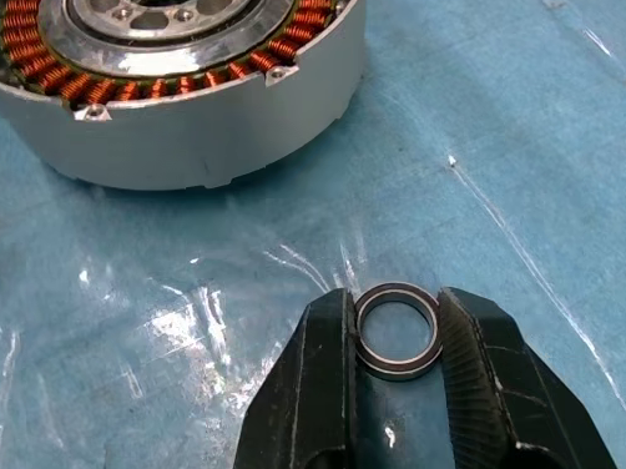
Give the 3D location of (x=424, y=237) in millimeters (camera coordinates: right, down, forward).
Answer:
(26, 1, 113)

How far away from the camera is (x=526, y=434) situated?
5.8 centimetres

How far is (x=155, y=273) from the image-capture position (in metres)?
0.12

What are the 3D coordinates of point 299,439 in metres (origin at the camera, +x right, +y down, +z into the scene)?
(-0.002, 0.025, 0.060)

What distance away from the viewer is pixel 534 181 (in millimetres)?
120

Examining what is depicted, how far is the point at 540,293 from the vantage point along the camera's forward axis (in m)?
0.10

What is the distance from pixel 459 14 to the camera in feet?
0.51

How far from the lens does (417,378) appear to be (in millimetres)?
98

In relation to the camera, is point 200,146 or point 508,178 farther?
point 508,178

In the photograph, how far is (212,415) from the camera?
0.10 meters

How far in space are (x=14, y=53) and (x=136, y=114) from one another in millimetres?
42

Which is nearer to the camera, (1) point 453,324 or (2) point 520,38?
(1) point 453,324

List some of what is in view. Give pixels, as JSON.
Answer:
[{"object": "small metal ring", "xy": [395, 328]}]

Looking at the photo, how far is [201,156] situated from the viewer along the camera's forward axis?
0.10 metres

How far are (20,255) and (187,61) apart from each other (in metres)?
0.06

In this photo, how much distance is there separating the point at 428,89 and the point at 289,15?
0.148 feet

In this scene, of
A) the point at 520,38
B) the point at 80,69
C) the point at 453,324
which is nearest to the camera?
the point at 453,324
